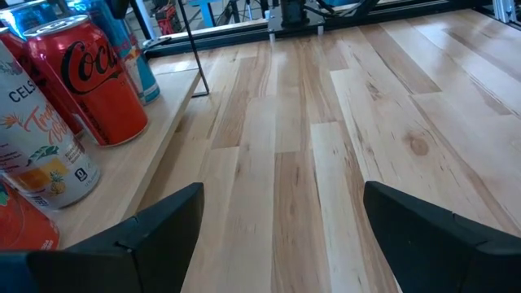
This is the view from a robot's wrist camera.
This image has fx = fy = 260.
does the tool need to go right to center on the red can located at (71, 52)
No
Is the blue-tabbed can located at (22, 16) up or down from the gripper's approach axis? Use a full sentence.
In gripper coordinates, the vertical direction toward the blue-tabbed can located at (22, 16) is up.
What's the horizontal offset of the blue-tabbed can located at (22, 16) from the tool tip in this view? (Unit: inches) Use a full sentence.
Compared with the fingertips, the blue-tabbed can located at (22, 16) sits off to the side by 10.8 in left.
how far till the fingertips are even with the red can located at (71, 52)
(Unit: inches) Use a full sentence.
The axial distance from the jaws to the red can located at (71, 52) is 5.6 in.
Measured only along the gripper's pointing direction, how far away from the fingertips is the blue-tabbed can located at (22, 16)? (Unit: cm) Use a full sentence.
Only counting the approach direction, the blue-tabbed can located at (22, 16) is forward of the fingertip plane by 22.3 cm.
